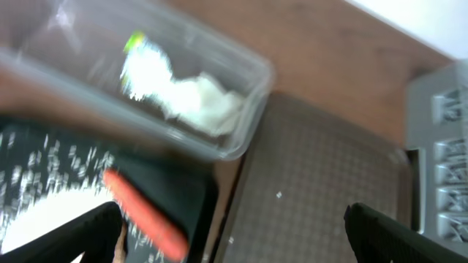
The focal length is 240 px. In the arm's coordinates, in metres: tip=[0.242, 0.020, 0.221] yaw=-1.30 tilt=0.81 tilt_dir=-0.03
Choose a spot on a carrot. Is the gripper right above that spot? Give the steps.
Carrot: pixel (153, 223)
Spot straight below the gripper: (179, 208)
Offset right in the image ≈ -0.030 m
Offset up in the image ≈ -0.018 m
Image right, in the arm's axes = (cos(yaw), sin(yaw)) = (cos(-1.30), sin(-1.30)) = (0.267, -0.964)
Image up, in the arm's axes = (-sin(yaw), cos(yaw)) = (0.964, 0.267)
Move = offset right × image right + offset up × image up = -0.030 × (0.267, -0.964) + (-0.018) × (0.964, 0.267) = (-0.025, 0.024) m
New position = tip + move = (0.242, 0.020) + (-0.025, 0.024) = (0.217, 0.044) m
Length of the move = √((-0.025)² + 0.024²) = 0.035 m
Lined up (within 0.02 m)? 0.035 ≥ 0.02, so no
